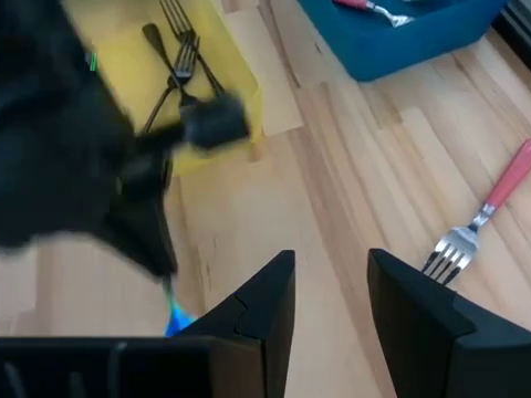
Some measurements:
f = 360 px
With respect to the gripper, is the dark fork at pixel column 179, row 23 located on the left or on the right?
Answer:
left
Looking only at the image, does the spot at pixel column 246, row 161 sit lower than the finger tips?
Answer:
no
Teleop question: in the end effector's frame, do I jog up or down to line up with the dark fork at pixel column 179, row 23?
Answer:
up
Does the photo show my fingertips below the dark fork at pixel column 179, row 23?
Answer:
yes
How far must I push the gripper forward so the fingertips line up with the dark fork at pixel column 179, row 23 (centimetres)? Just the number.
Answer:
39.9
